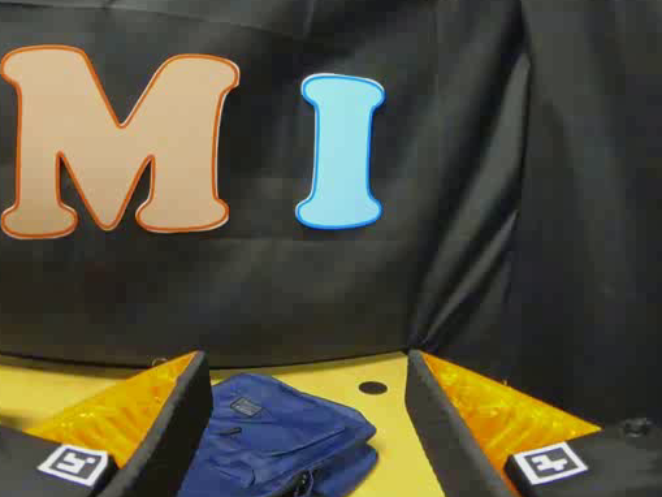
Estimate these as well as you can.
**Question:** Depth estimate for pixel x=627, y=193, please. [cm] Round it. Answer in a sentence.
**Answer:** Pixel x=627, y=193 sits 68 centimetres from the camera.

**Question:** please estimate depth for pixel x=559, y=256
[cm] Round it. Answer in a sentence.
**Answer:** Seen from the camera, pixel x=559, y=256 lies at a depth of 83 centimetres.

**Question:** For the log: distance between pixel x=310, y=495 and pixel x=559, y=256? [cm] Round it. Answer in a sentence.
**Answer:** From pixel x=310, y=495 to pixel x=559, y=256 it is 73 centimetres.

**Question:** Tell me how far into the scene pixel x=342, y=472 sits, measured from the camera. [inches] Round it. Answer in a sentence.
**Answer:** From where the picture was taken, pixel x=342, y=472 is about 18 inches away.

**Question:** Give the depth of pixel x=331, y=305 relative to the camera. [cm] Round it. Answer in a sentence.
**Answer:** In camera coordinates, pixel x=331, y=305 has a depth of 75 centimetres.

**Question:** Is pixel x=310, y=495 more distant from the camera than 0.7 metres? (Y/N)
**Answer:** N

